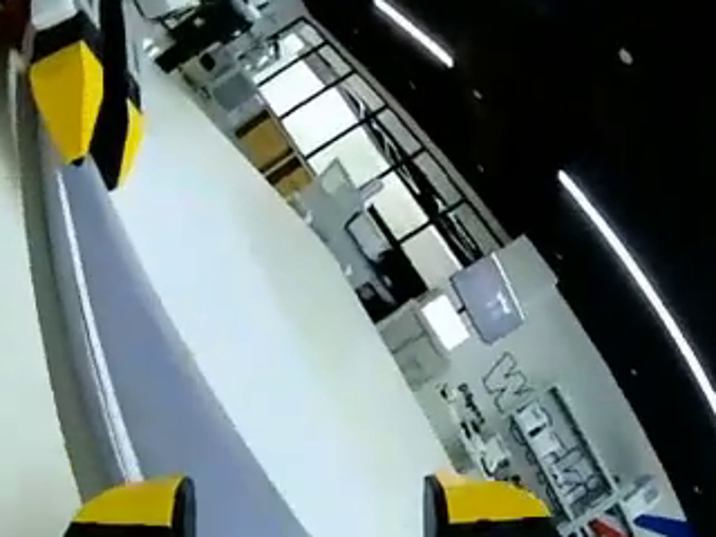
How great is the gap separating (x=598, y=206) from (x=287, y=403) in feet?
12.59

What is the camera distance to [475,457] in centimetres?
264.0

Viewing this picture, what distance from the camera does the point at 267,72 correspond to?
18.234ft

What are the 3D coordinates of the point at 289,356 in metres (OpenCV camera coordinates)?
(-0.056, 0.074, 0.384)

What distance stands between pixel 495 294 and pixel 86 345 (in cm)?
321.7

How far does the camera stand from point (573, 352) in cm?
506.8

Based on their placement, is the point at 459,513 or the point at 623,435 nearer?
the point at 459,513

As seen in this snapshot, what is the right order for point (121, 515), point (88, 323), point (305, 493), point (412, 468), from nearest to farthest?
point (121, 515)
point (88, 323)
point (305, 493)
point (412, 468)

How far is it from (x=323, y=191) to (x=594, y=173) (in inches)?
85.44

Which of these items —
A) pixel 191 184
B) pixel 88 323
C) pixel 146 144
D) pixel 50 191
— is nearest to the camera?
pixel 88 323

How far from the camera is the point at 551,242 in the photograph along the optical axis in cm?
503.7

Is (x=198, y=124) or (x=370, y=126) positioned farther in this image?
(x=370, y=126)

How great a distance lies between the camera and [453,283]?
3.18 m

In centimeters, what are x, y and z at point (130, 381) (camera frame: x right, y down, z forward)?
(-7.3, 3.7, 13.7)

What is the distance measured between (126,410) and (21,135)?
5.71 inches

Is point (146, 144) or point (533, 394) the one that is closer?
point (146, 144)

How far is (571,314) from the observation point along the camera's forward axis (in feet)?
17.22

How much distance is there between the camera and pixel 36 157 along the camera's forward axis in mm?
180

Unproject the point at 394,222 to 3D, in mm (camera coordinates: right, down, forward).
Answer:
(437, -539, 5523)

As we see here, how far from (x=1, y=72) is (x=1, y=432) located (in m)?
0.19

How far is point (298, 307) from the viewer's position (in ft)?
1.77

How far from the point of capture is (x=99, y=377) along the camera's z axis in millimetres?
127

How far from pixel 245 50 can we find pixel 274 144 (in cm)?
136.2
